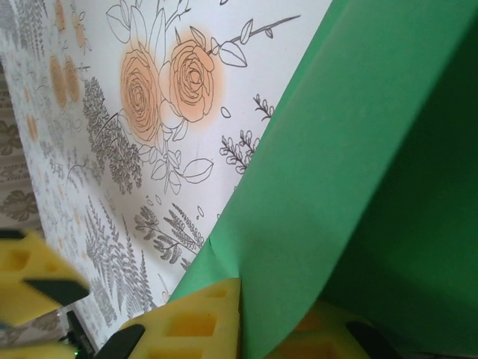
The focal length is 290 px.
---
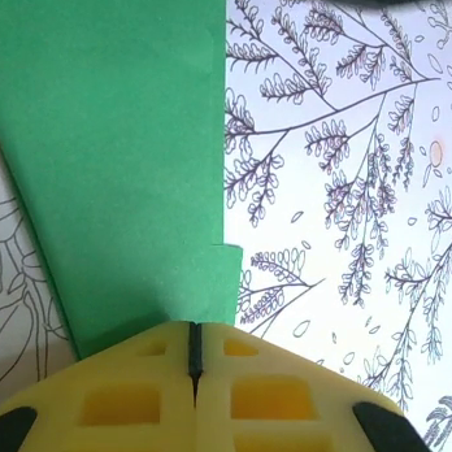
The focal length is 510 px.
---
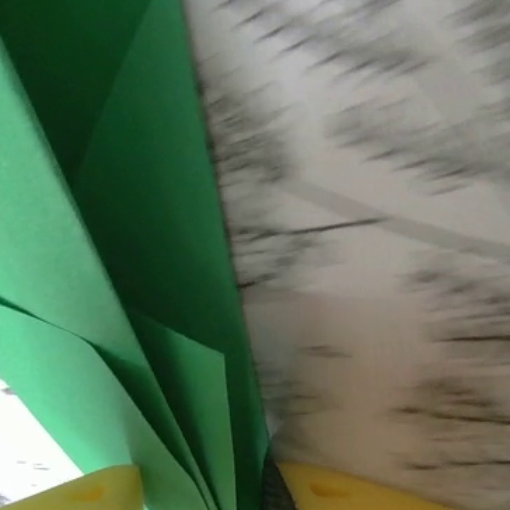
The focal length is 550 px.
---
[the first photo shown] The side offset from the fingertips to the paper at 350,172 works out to 1.7 cm right.
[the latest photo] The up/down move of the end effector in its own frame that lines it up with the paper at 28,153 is 5.6 cm up.
